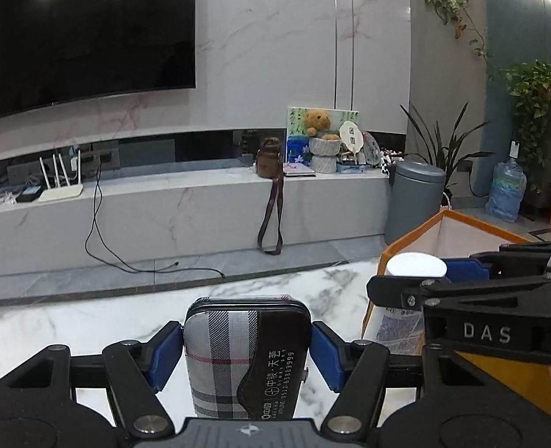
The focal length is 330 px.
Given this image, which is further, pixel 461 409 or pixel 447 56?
pixel 447 56

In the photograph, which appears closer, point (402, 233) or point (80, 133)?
point (80, 133)

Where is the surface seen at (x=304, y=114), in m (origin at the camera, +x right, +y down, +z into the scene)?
(0.140, -0.515, 1.498)

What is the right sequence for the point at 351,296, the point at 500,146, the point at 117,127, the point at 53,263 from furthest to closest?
the point at 500,146
the point at 117,127
the point at 53,263
the point at 351,296

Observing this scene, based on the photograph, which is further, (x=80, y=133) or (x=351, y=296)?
(x=80, y=133)

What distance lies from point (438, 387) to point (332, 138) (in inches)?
57.86

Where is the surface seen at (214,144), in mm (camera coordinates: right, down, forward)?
(-278, -375, 1499)

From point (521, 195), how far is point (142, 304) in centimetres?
248.4

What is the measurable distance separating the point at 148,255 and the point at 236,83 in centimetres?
84.1

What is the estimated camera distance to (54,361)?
7.3cm

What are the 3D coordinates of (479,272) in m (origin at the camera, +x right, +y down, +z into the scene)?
(0.125, 0.027, 0.173)

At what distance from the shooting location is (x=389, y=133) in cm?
171.1

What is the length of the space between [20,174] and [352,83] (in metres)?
1.659

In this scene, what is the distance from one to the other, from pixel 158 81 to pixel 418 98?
138.1 centimetres

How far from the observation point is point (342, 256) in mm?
1396

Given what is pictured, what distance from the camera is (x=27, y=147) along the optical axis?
45.65 inches

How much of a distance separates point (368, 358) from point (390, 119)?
1.813 metres

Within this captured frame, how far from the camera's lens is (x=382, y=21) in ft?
4.764

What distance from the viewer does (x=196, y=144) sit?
1470mm

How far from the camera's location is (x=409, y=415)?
0.187 feet

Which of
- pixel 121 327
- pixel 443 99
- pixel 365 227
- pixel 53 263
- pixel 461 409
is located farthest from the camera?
pixel 443 99

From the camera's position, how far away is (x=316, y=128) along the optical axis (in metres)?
1.465

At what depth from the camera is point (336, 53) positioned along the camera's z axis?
1460mm
